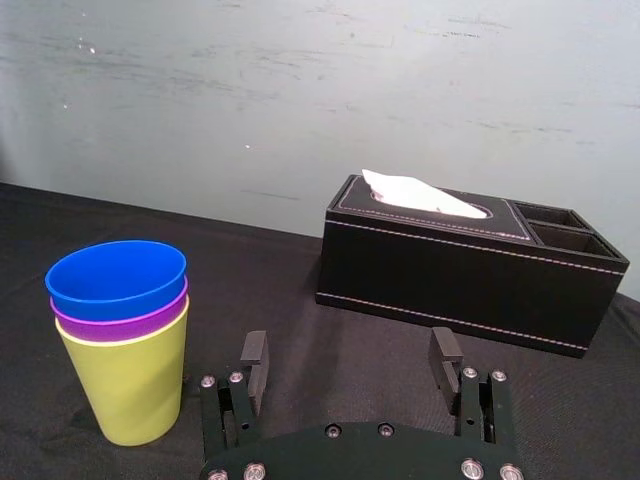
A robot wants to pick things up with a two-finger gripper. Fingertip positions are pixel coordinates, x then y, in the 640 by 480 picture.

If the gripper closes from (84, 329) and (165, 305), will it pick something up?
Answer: No

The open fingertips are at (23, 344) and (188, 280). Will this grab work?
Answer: Yes

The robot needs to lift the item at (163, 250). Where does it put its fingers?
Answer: [[30, 333], [207, 301]]

